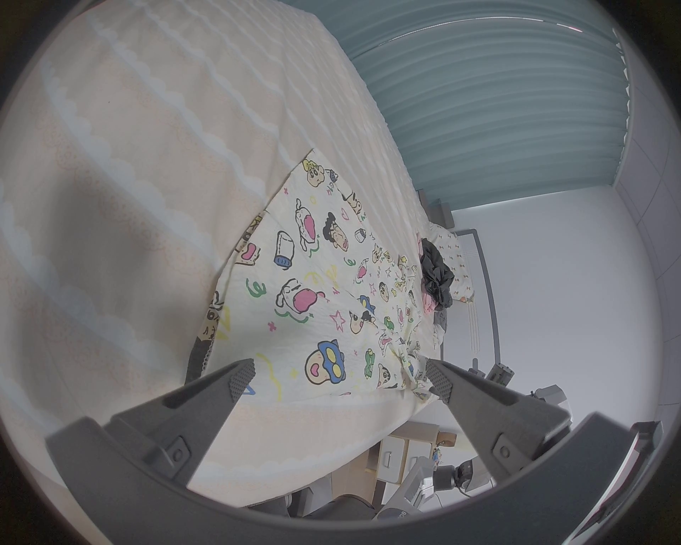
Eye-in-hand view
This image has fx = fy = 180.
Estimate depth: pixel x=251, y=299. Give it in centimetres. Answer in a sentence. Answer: Seen from the camera, pixel x=251, y=299 lies at a depth of 12.4 centimetres.
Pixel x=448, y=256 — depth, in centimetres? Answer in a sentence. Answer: The estimated depth of pixel x=448, y=256 from the camera is 138.8 centimetres.
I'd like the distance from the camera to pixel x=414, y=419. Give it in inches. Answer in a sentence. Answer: The distance between the lens and pixel x=414, y=419 is 47.7 inches.
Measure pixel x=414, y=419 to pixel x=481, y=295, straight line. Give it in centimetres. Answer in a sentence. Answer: The distance from pixel x=414, y=419 to pixel x=481, y=295 is 117.2 centimetres.
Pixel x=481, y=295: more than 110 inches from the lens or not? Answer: No
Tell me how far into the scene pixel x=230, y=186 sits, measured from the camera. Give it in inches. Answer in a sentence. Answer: The camera is separated from pixel x=230, y=186 by 5.3 inches.
